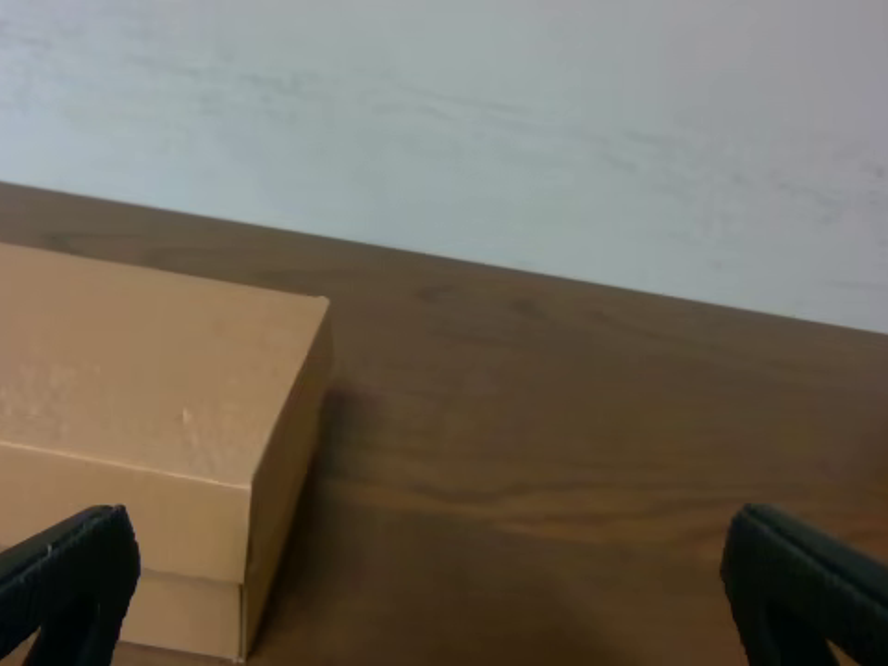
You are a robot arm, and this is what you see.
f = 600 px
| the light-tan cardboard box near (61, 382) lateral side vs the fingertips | Left |
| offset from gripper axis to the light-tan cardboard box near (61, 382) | 13.2 centimeters left, 3.7 centimeters down |
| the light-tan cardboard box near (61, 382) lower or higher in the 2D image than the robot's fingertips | Higher |
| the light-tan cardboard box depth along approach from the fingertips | 11.8 centimeters |
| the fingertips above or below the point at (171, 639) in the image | Above |
